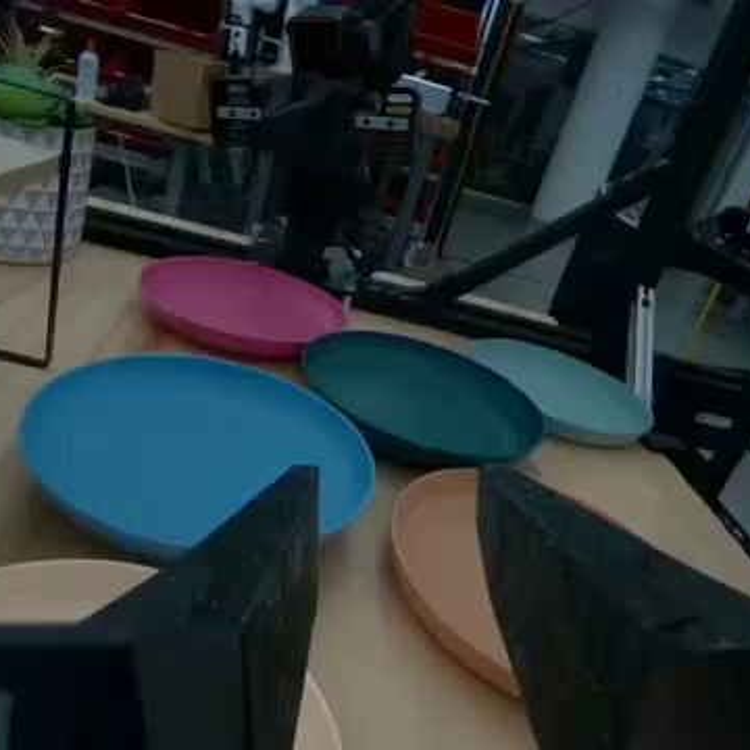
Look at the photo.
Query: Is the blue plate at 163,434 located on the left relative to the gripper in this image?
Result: Yes
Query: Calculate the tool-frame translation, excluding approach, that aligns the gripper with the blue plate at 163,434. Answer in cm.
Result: 12.3 cm left; 11.6 cm down
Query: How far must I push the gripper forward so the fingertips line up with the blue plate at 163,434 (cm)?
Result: Roughly 28.0 cm
